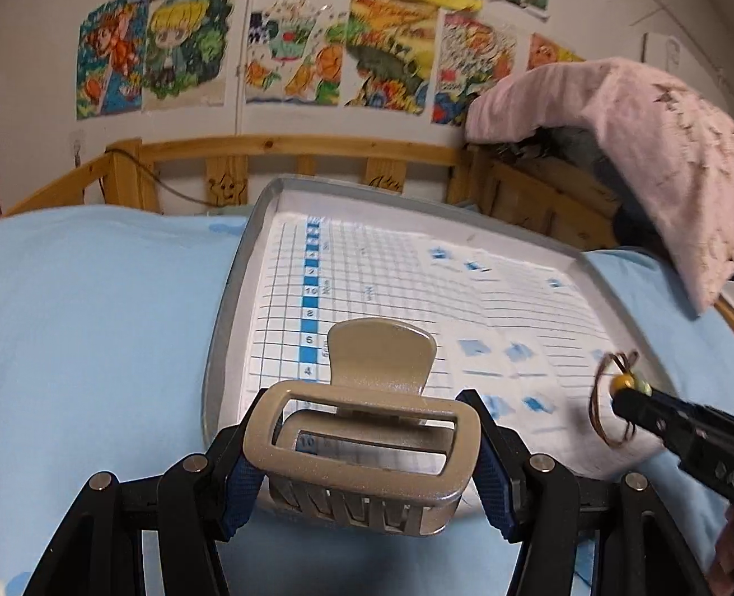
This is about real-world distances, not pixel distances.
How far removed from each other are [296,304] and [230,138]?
82.4 cm

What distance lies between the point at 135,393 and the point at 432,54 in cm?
106.4

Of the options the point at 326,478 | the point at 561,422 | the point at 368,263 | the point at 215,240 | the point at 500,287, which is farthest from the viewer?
the point at 500,287

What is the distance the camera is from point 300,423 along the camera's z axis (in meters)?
0.096

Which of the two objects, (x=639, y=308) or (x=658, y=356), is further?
(x=639, y=308)

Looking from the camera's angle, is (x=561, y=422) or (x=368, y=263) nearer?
(x=561, y=422)

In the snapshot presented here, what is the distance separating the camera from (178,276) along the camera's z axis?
0.645 ft

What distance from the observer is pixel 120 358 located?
0.149 metres

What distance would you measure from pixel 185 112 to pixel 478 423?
3.404 feet

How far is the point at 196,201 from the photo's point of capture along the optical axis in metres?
0.903

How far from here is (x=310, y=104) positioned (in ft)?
2.789

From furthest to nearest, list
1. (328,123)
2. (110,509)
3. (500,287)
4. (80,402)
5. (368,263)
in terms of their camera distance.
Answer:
1. (328,123)
2. (500,287)
3. (368,263)
4. (80,402)
5. (110,509)

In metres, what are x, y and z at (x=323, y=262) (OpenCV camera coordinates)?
(-0.031, -0.026, 0.249)

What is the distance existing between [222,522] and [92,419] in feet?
0.398

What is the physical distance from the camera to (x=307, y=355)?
190mm

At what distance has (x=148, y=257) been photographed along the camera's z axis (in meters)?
0.197

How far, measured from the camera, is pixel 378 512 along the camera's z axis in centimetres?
7.8

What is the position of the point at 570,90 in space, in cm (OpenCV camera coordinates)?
(38.7, -40.2, 48.7)

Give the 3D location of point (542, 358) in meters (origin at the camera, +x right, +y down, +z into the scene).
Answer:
(0.137, 0.047, 0.242)

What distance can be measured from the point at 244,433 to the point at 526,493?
0.246 ft

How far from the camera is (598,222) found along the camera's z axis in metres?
0.572

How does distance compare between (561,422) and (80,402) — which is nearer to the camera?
(80,402)

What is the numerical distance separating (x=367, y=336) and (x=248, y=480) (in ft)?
0.189
